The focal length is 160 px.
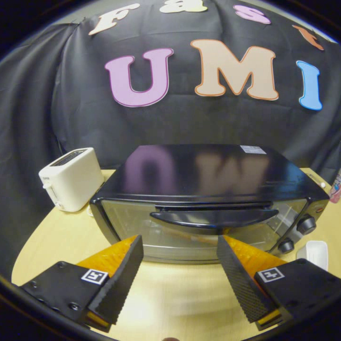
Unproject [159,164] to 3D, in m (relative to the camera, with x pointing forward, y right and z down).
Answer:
(0.242, -0.018, -0.010)

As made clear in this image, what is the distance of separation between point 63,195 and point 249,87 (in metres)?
0.78

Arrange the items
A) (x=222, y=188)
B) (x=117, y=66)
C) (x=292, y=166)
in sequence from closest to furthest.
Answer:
1. (x=222, y=188)
2. (x=292, y=166)
3. (x=117, y=66)

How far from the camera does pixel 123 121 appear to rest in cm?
62.4

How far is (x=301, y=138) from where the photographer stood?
0.55 m

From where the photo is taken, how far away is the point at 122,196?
172mm

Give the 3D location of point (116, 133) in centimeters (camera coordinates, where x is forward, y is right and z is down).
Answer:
(65.8, -24.7, -19.1)

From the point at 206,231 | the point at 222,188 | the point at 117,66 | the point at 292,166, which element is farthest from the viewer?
the point at 117,66

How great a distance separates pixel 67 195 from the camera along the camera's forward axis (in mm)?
370

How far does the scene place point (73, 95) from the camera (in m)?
0.57

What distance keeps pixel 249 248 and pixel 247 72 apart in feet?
2.19

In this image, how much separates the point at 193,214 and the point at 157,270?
19.0 cm

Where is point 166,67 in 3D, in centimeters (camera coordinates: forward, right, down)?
(48.0, -2.7, -46.1)

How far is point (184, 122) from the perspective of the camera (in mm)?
599

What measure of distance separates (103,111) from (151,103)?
8.98 inches

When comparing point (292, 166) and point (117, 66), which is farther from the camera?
point (117, 66)

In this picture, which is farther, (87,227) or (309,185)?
(87,227)

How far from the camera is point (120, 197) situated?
17.1 cm

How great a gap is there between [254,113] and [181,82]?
0.33 meters

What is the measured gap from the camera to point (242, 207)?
6.04 inches

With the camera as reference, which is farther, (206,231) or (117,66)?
(117,66)

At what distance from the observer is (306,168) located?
62.0cm

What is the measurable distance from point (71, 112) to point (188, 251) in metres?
0.82
